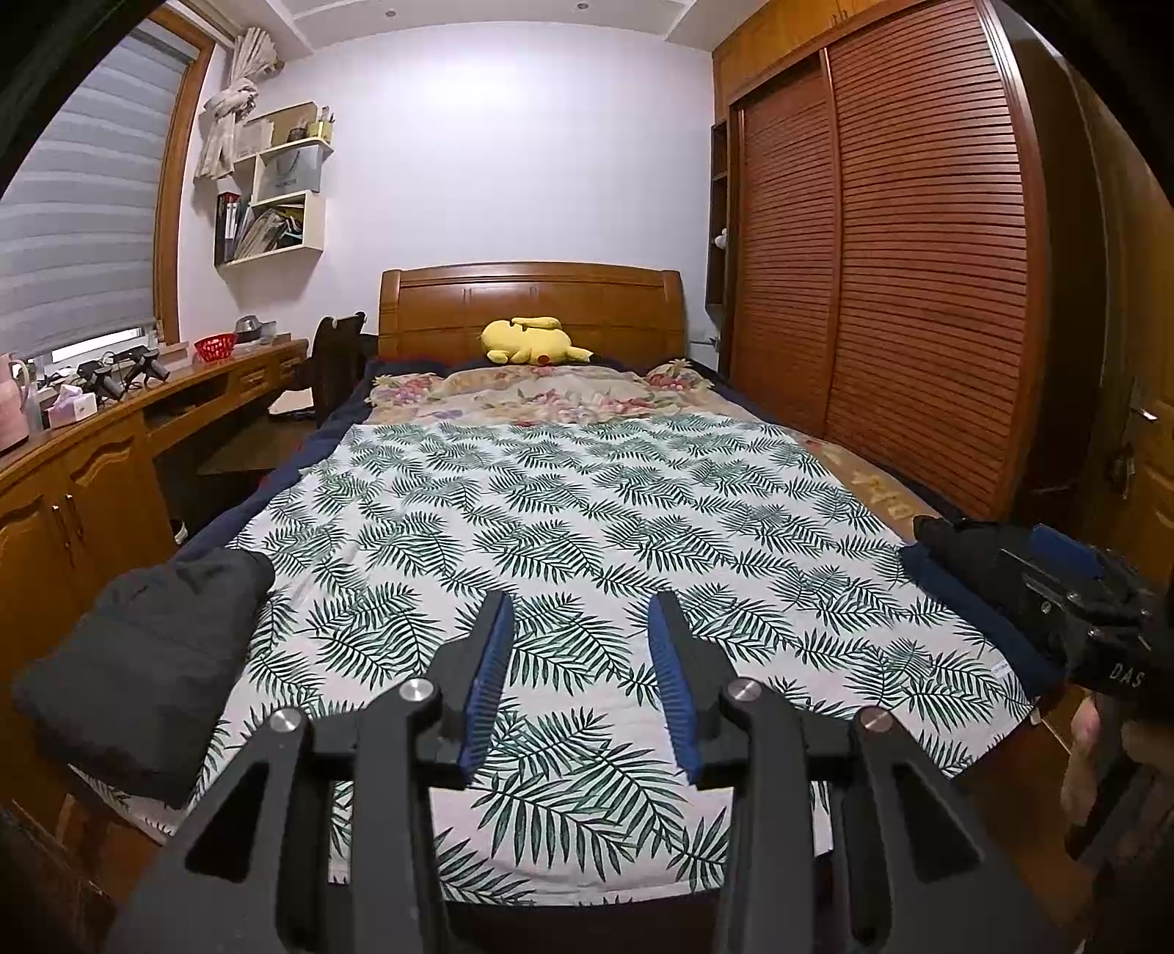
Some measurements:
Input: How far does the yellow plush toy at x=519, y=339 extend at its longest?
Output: Lengthwise, the yellow plush toy at x=519, y=339 comes in at around 1.2 ft.
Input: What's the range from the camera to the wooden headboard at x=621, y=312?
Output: In this image, the depth of the wooden headboard at x=621, y=312 is roughly 6.6 ft.
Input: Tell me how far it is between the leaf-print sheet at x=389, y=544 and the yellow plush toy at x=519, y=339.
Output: The vector from the leaf-print sheet at x=389, y=544 to the yellow plush toy at x=519, y=339 has a length of 4.5 ft.
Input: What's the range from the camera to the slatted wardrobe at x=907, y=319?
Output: The z-distance from the camera to the slatted wardrobe at x=907, y=319 is 2.8 ft.
